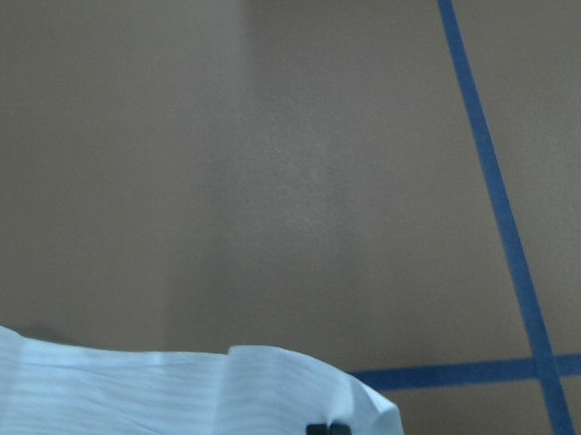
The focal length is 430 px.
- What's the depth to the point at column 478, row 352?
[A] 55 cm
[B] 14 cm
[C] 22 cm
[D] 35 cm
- C
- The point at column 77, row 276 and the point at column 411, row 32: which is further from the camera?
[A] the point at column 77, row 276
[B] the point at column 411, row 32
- B
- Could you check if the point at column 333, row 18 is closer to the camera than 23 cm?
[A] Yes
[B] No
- B
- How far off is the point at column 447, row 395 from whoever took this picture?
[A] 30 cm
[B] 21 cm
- B
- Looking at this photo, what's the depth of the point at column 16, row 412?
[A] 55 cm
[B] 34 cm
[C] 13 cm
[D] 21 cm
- D
